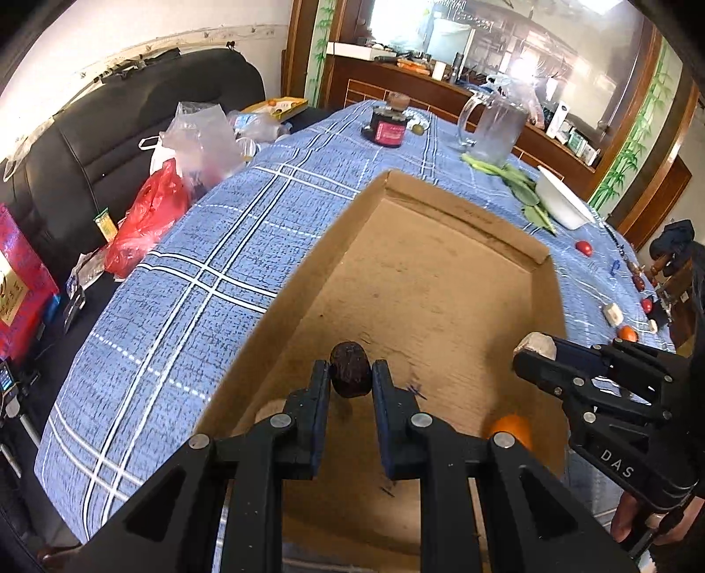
I need to know: is the shallow cardboard box at <441, 273> over 0.18 m from the camera? True or false? True
Could you work out the distance between the dark brown wrinkled fruit at <350, 368> and the shallow cardboard box at <441, 273>, in m? Just about 0.146 m.
What depth does the camera see the point at <235, 450> at, in m? Roughly 0.068 m.
What's the extra depth of the chunk at <538, 345> beyond the dark brown wrinkled fruit at <350, 368>, in m? Just about 0.022 m.
